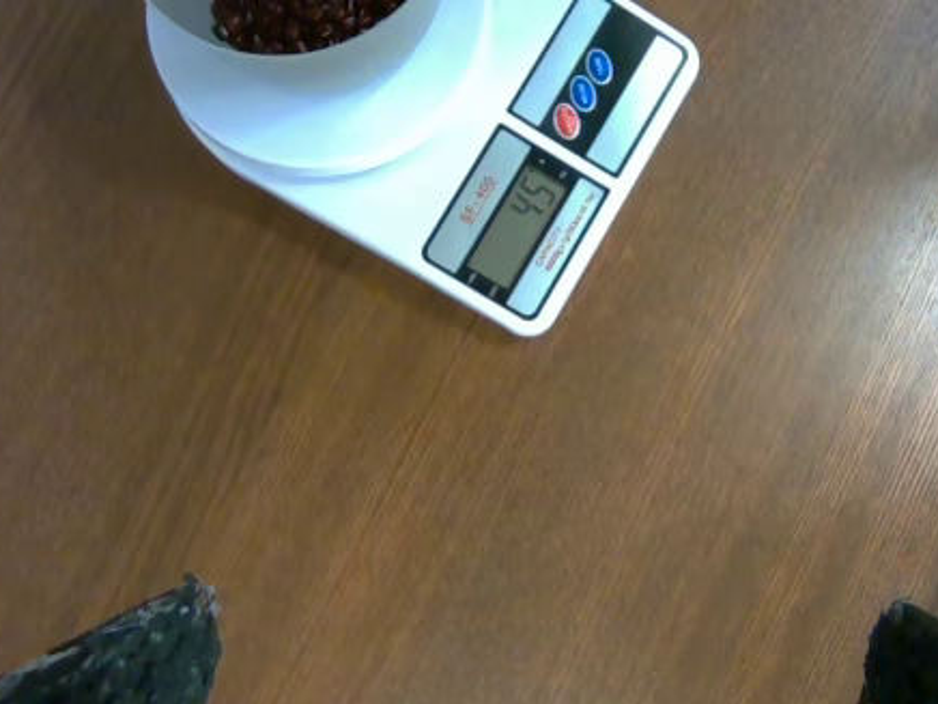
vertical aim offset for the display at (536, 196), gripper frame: 14 millimeters up.
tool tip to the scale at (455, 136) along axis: 243 millimeters.
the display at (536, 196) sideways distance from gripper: 7 millimeters to the left.
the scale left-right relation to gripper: Left.
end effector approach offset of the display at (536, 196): 235 millimeters.
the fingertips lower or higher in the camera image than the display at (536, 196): Lower.
